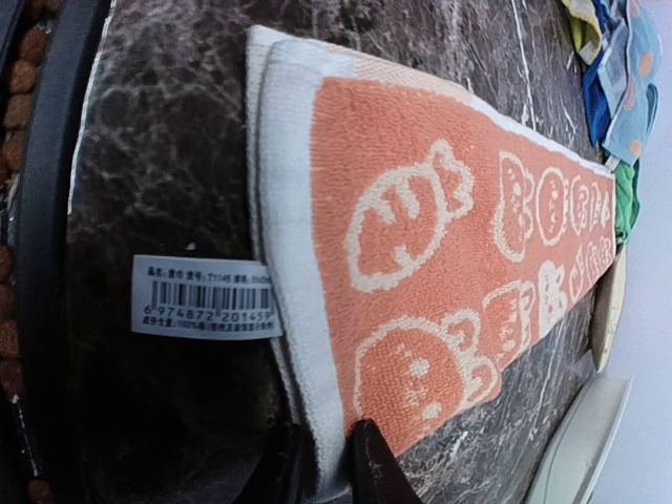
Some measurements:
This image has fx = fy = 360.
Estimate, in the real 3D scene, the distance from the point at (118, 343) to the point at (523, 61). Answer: ~0.241 meters
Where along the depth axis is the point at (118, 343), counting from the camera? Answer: ~0.067 meters
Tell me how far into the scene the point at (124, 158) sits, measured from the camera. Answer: ~0.064 meters
